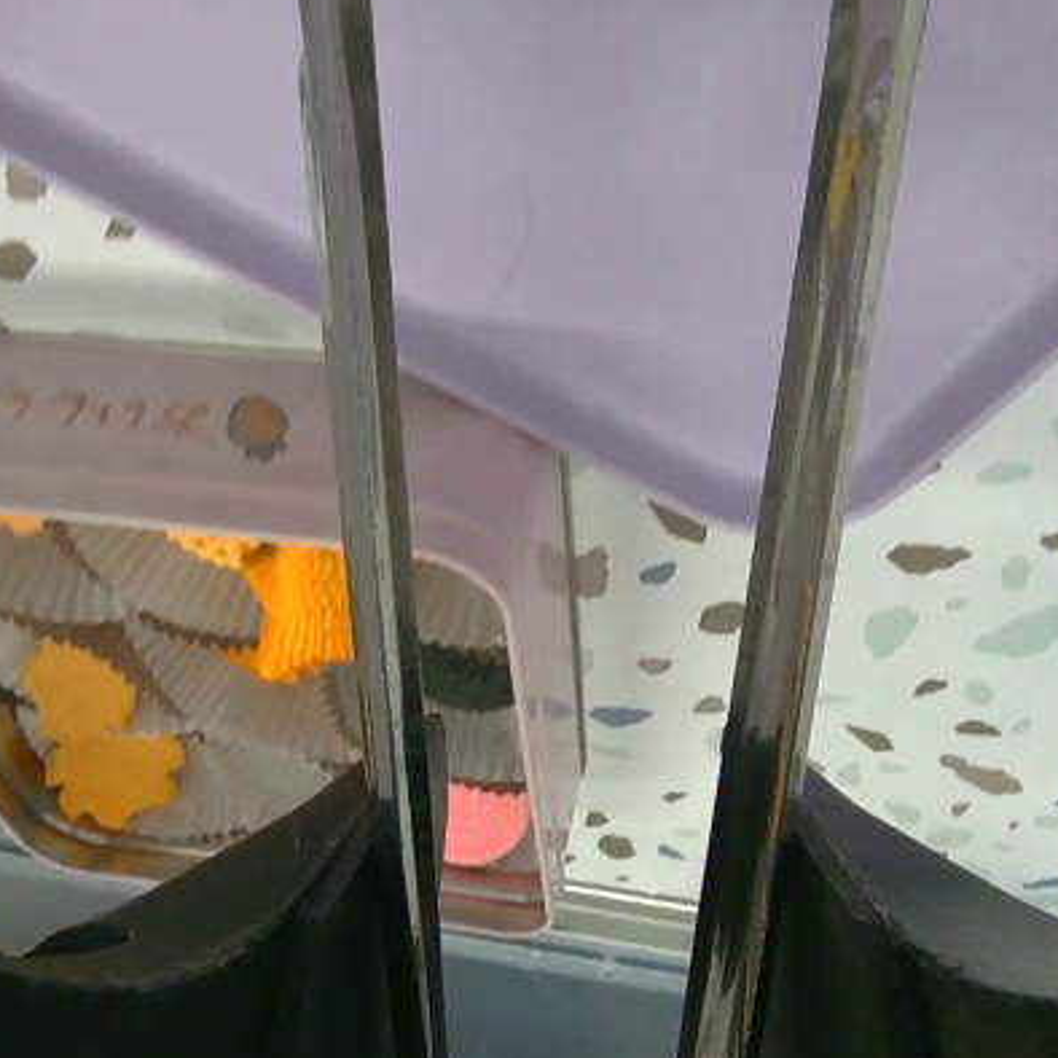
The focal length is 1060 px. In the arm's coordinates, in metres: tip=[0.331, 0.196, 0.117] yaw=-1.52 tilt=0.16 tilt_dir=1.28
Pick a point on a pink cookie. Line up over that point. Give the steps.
Pink cookie: pixel (484, 817)
Where the gripper would land: (664, 337)
Error right in the image ≈ -0.049 m
Error up in the image ≈ -0.169 m
Image right, in the arm's axes = (cos(yaw), sin(yaw)) = (cos(-1.52), sin(-1.52)) = (0.051, -0.999)
Image up, in the arm's axes = (-sin(yaw), cos(yaw)) = (0.999, 0.051)
Move = error right × image right + error up × image up = -0.049 × (0.051, -0.999) + (-0.169) × (0.999, 0.051) = (-0.171, 0.040) m
Goal = tip + move = (0.331, 0.196) + (-0.171, 0.040) = (0.160, 0.236) m
Length of the move = √((-0.171)² + 0.040²) = 0.176 m
Lined up already (within 0.02 m)? 0.176 ≥ 0.02, so no
